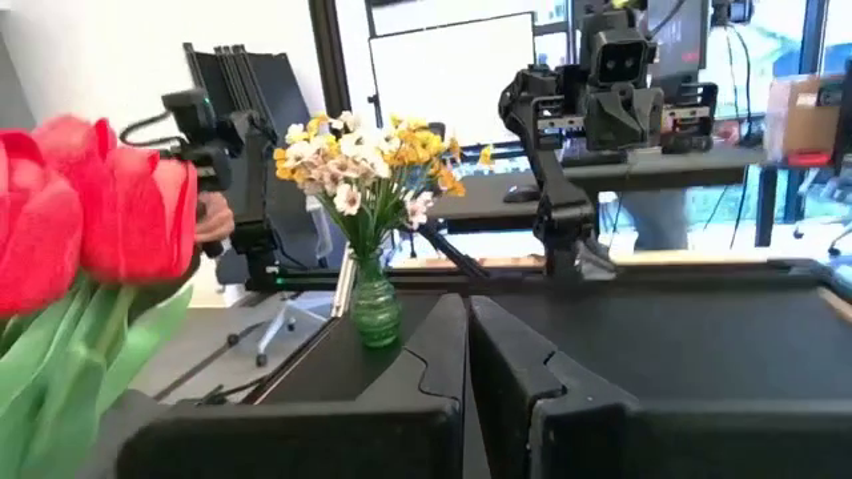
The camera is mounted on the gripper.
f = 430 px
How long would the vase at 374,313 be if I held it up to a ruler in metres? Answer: 0.138 meters
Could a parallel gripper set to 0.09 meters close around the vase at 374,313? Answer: yes
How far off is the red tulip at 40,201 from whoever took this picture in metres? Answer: 0.110 meters
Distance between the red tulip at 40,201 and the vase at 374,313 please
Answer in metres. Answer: 0.509 meters
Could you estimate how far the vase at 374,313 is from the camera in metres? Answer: 0.606 meters
